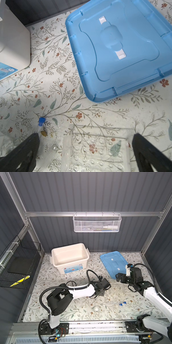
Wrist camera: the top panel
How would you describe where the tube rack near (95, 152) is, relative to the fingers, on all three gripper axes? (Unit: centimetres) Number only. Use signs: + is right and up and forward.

+2.2, -13.5, +6.5

